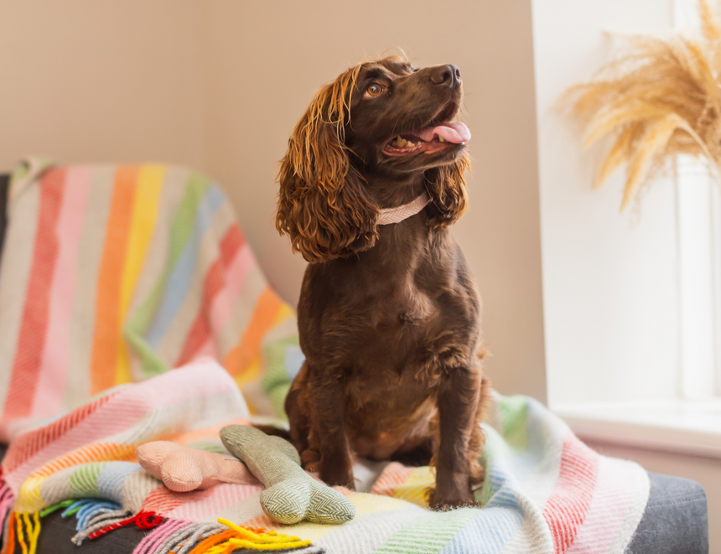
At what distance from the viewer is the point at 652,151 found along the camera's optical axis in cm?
143

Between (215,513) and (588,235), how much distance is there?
3.58 ft

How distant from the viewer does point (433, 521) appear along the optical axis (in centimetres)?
94

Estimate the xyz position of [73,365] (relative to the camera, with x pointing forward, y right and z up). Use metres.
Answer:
(1.87, -0.84, -0.26)

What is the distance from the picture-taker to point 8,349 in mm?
1796

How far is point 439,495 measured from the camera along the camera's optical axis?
1078mm

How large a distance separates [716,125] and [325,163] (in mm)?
899

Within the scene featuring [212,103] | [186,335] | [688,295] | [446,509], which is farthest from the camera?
[212,103]

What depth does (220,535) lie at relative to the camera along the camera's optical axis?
889 millimetres

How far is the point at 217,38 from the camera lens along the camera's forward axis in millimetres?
2439

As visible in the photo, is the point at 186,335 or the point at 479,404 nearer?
the point at 479,404

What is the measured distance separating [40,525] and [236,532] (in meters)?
0.51

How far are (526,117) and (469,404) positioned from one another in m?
0.74

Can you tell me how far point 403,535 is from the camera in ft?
2.94

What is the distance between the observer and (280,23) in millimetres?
2123

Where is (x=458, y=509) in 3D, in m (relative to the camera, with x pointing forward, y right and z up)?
(1.00, 0.15, -0.36)

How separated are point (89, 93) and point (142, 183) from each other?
0.46m

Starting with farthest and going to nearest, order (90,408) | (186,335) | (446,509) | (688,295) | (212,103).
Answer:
(212,103)
(186,335)
(688,295)
(90,408)
(446,509)

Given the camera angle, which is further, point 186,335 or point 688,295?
point 186,335

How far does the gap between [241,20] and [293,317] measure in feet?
3.68

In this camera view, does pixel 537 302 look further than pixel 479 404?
Yes

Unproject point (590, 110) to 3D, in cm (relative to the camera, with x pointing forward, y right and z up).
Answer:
(151, 54, 39)

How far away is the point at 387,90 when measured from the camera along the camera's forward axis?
1.02m
